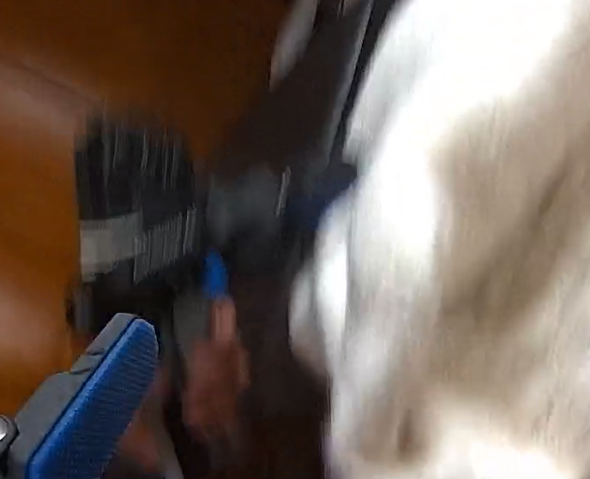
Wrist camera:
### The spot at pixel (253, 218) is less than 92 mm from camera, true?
no

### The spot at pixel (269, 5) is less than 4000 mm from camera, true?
yes

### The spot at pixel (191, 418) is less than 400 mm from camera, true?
yes

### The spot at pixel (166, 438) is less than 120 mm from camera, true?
no

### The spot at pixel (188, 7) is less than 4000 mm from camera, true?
yes

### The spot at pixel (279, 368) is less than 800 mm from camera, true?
yes

